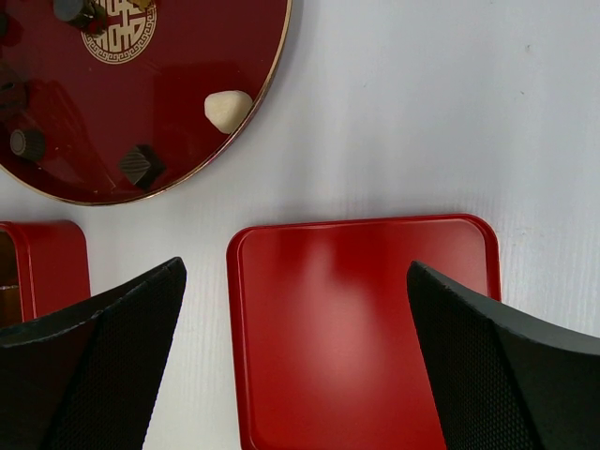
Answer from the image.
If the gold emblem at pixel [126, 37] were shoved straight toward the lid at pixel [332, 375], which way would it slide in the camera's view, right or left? Right.
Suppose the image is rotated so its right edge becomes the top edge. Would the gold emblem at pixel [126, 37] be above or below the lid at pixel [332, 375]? Below.
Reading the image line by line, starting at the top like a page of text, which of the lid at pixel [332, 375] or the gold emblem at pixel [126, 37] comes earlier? The gold emblem.
